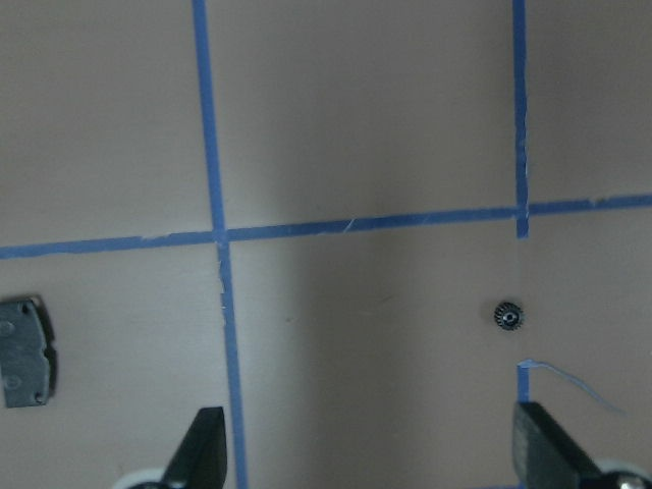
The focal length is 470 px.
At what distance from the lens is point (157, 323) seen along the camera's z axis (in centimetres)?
38.8

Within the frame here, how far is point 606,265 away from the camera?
38.5cm

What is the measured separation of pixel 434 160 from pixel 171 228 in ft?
0.711

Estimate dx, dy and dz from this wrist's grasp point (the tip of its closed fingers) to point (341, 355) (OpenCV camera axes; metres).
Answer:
(-0.002, 0.033, 0.233)

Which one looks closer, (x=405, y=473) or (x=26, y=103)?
(x=26, y=103)

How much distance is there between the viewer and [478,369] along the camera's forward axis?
1.295 ft

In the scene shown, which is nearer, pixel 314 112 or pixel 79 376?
pixel 314 112

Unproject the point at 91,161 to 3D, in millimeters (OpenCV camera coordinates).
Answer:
(-188, -67, 373)

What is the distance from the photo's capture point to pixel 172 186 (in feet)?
1.232

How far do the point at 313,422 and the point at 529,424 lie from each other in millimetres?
292

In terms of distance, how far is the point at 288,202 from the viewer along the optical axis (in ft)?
1.239

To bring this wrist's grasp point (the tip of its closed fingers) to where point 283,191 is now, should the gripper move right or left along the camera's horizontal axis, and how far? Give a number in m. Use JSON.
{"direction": "left", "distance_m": 0.048}

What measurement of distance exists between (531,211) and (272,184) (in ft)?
0.684

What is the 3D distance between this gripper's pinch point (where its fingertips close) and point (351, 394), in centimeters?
24.6

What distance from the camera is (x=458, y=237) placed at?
0.382 meters

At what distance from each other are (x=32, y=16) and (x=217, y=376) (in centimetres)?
31.6

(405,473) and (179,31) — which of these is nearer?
(179,31)

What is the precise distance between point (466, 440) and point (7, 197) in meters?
0.426

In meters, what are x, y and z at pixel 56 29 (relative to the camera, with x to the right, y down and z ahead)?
(-0.209, -0.167, 0.360)

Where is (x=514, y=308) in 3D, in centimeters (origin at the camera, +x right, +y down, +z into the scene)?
(15.0, 5.0, 38.1)

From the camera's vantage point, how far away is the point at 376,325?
0.390m

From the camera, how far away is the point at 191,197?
0.377 m

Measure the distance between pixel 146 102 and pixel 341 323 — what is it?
0.767 ft

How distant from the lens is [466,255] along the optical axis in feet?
1.258

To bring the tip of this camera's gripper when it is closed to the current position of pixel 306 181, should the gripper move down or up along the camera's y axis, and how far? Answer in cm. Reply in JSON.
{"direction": "up", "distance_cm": 10.9}
